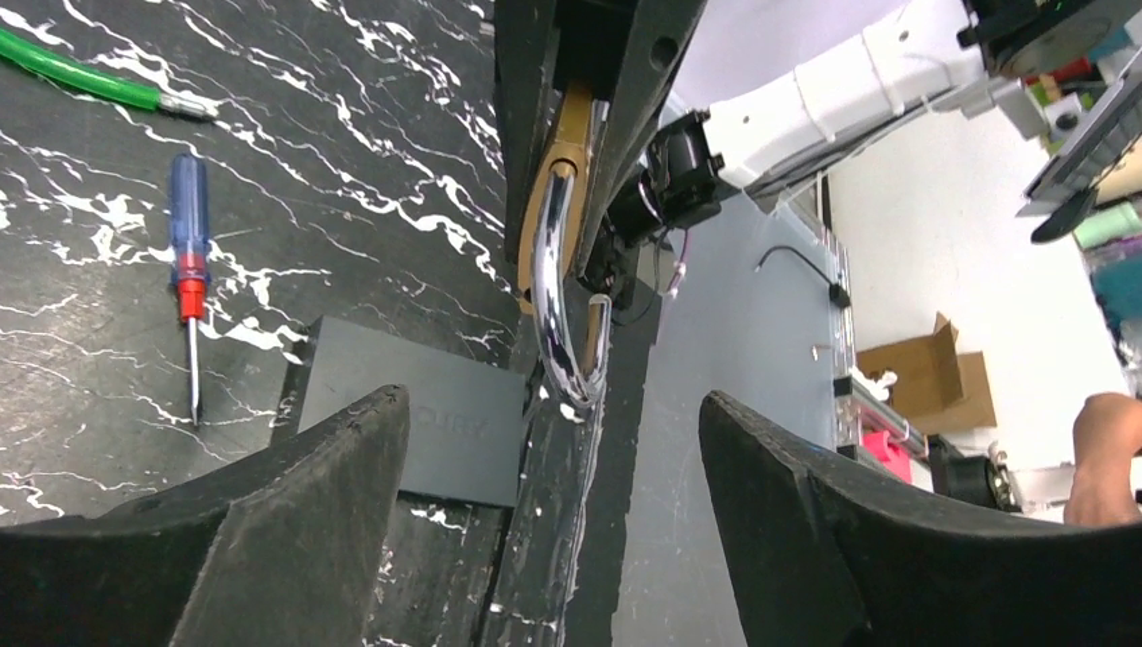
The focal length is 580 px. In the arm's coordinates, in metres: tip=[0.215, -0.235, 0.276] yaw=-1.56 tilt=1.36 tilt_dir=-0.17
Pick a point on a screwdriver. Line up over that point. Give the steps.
Screwdriver: pixel (187, 167)
Going straight down, the gripper lands at: (257, 501)
Error right in the picture ~ -0.081 m
Error up in the picture ~ 0.183 m
Picture right, in the arm's axes = (cos(yaw), sin(yaw)) = (cos(-1.56), sin(-1.56)) = (0.011, -1.000)
Picture up, in the arm's axes = (-sin(yaw), cos(yaw)) = (1.000, 0.011)
Move = error right * picture right + error up * picture up = -0.081 * (0.011, -1.000) + 0.183 * (1.000, 0.011) = (0.182, 0.083) m
New position = tip + move = (0.215, -0.235) + (0.182, 0.083) = (0.397, -0.152) m
Distance to move = sqrt(0.182**2 + 0.083**2) = 0.200 m
Already lined up (within 0.02 m)? 0.200 >= 0.02, so no
